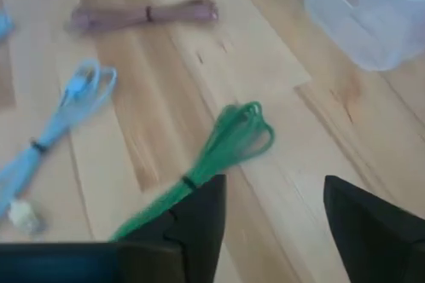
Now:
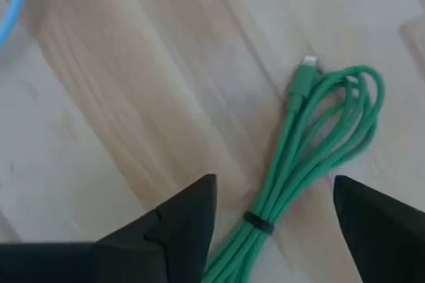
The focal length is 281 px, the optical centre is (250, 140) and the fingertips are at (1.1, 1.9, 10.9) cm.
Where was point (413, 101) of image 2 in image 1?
[303, 124]
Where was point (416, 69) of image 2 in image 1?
[305, 107]
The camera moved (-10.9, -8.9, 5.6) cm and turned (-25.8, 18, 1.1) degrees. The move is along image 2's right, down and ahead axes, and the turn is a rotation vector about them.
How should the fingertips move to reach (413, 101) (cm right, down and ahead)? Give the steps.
Same point in image 1: (303, 124)
Lens distortion: small
Corrected for the turn = (303, 124) rotated by (25.8, -18, -1.1) degrees = (212, -17)
Shift in x = 212 - 413 = -201 px
Pixels from centre = 212 - 250 = -38 px
Depth = (focal length * move right - pixels from centre * move ahead) / shift = (281 * (-10.9) - (-38) * 5.6) / (-201) = (-3062.9 - (-212.8)) / (-201) = -2850.1 / (-201) = 14.2 cm
Right of the camera = (x - centre x) * depth / focal length = (413 - 250) * 14.2 / 281 = 8.2 cm
Down from the camera = (y - centre y) * depth / focal length = (101 - 140) * 14.2 / 281 = -2.0 cm
Offset = (right, down, depth) - fingertips = (8.2, -2.0, 14.2) - (1.1, 1.9, 10.9) = (7.1, -3.9, 3.3) cm
Between the fingers? no
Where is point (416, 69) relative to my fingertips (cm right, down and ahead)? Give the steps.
Same point in image 1: (305, 107)
Lens distortion: small
Corrected for the turn = (305, 107) rotated by (25.8, -18, -1.1) degrees = (214, -39)
Shift in x = 214 - 416 = -202 px
Pixels from centre = 214 - 250 = -36 px
Depth = (focal length * move right - pixels from centre * move ahead) / shift = (281 * (-10.9) - (-36) * 5.6) / (-202) = (-3062.9 - (-201.6)) / (-202) = -2861.3 / (-202) = 14.2 cm
Right of the camera = (x - centre x) * depth / focal length = (416 - 250) * 14.2 / 281 = 8.4 cm
Down from the camera = (y - centre y) * depth / focal length = (69 - 140) * 14.2 / 281 = -3.6 cm
Offset = (right, down, depth) - fingertips = (8.4, -3.6, 14.2) - (1.1, 1.9, 10.9) = (7.3, -5.5, 3.3) cm
Between the fingers? no
